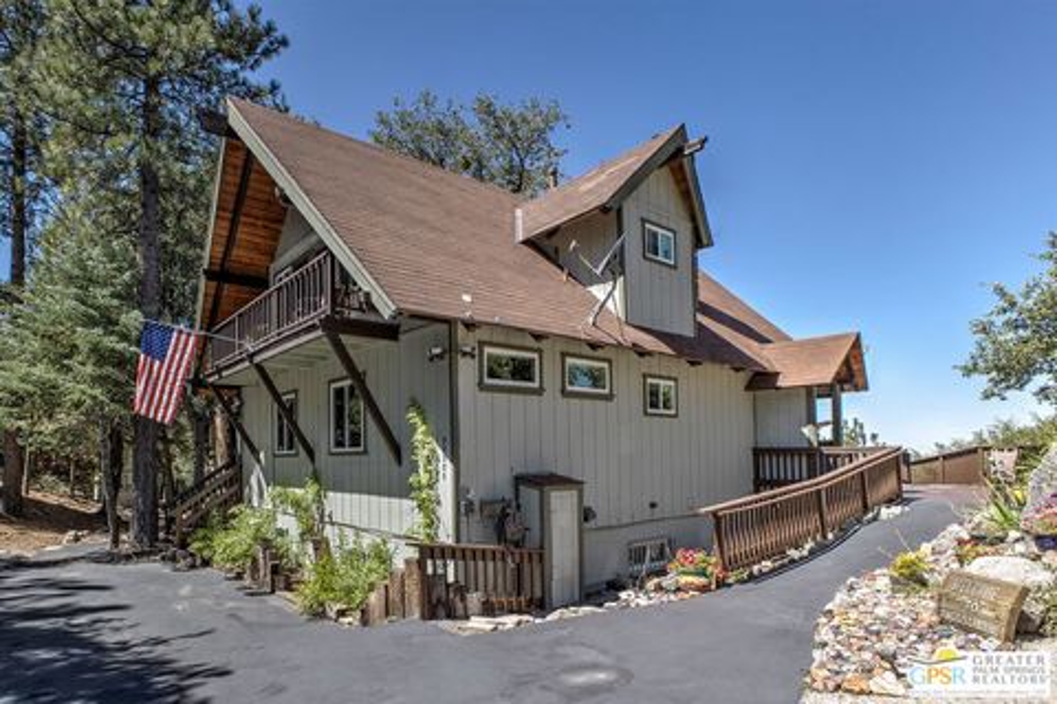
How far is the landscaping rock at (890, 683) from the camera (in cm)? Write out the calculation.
Edges: (869, 685), (907, 688)
True span: about 30.0 cm
Apparent span = sqrt((907 - 869)^2 + (688 - 685)^2) = 38 px
Focal length: about 660 px
Distance = focal length * true span / apparent span = 660 * 30.0 / 38 = 521.1 cm
